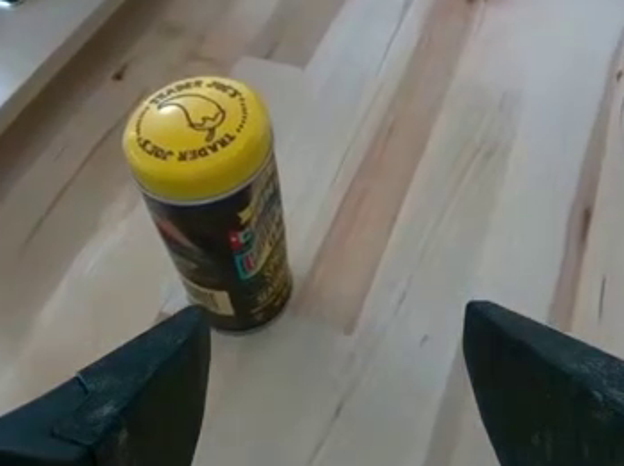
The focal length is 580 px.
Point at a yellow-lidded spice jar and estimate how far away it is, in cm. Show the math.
Position in the image: (199, 134)
Endpoints: (158, 230), (276, 178)
Size in the image = √((276 - 158)² + (230 - 178)²) = 129 px
Real size ≈ 4.4 cm
Depth = focal length · real size / size in the image = 580 · 4.4 / 129 = 19.8 cm
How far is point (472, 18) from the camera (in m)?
0.380
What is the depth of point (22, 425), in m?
0.063
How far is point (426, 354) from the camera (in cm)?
24.9
